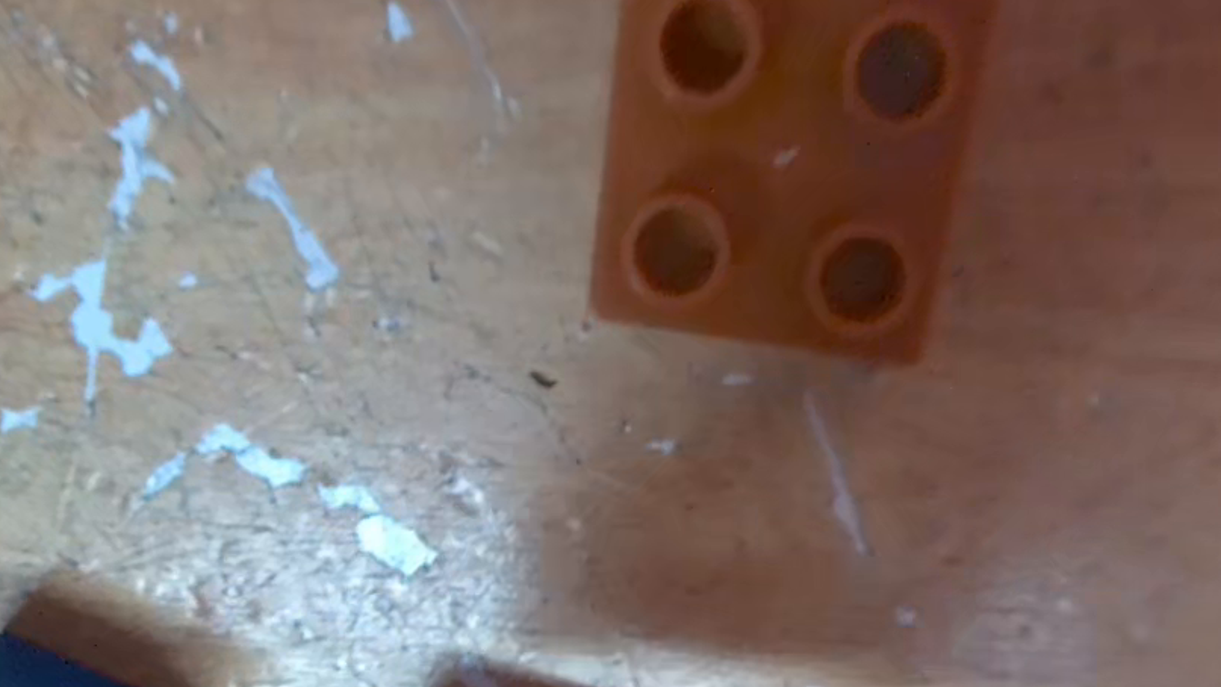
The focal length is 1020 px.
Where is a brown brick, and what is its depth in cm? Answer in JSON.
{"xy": [787, 144], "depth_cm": 8.9}
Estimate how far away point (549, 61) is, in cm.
10.9
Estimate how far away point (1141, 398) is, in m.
0.112
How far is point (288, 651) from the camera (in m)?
0.134
